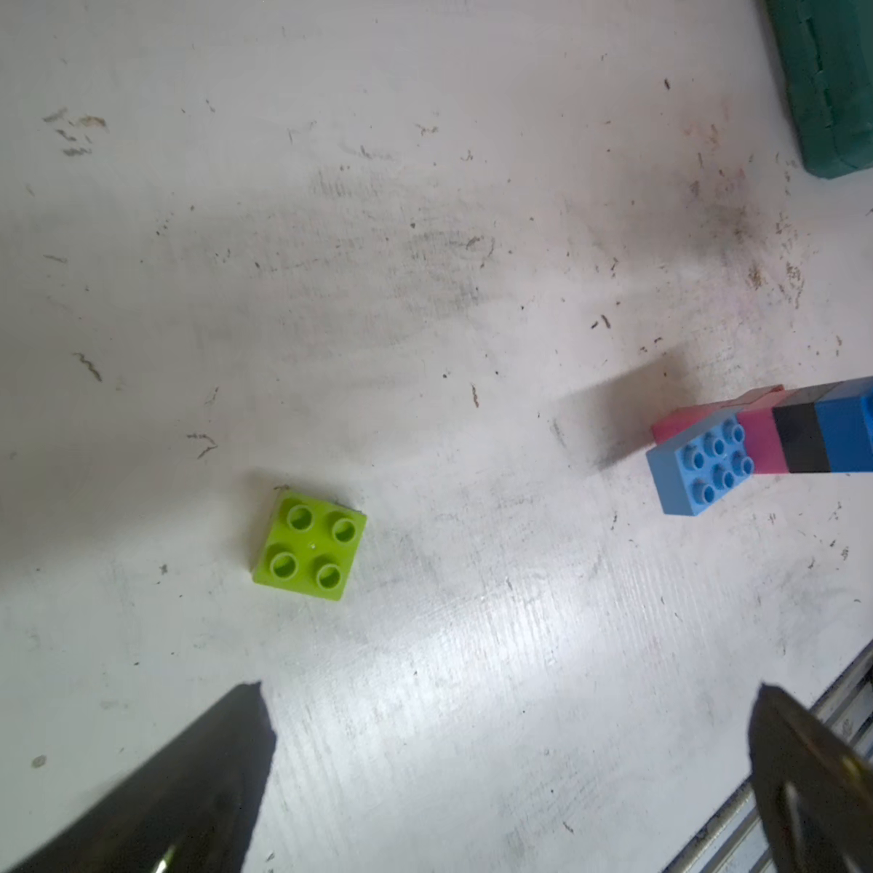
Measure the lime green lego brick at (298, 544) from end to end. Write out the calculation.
True size ≈ 3.1 cm
Endpoints: (268, 534), (352, 562)
Size in pixels = √((352 - 268)² + (562 - 534)²) = 89 px
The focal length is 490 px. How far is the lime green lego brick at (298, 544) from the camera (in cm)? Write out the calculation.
Depth = focal length · true size / size in pixels = 490 · 3.1 / 89 = 17.1 cm
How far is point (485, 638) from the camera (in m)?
0.23
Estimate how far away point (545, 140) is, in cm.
27.1
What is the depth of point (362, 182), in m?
0.22
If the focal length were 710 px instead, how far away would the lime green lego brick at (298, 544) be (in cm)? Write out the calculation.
Depth = focal length · true size / size in pixels = 710 · 3.1 / 89 = 24.7 cm
